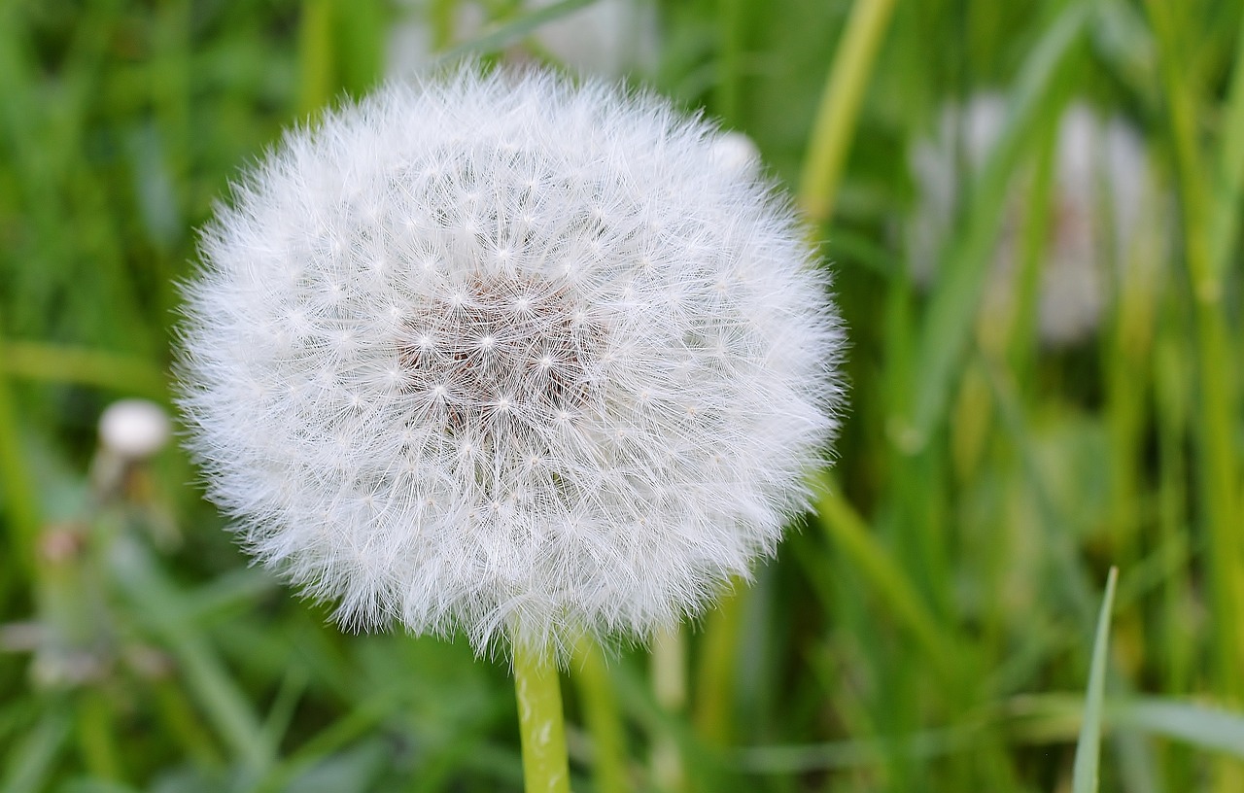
[request] What's the distance from my viewpoint to the brown seed head core near (501, 353), in millimetres?
[reply] 132 mm.
[request] camera to pixel (644, 512) distance pls
Give it in millimetres.
[reply] 130 mm.
[request] Need depth of pixel (554, 137) from the camera. Give it in millimetres.
[reply] 139 mm.
[request] Calculate the distance from the white fluffy sphere near (510, 363) to the brown seed head core near (501, 353). Give it in millimetres.
[reply] 1 mm.
[request] I want to know how far pixel (233, 455) is from pixel (554, 137). Give it in millimetres.
[reply] 34 mm.
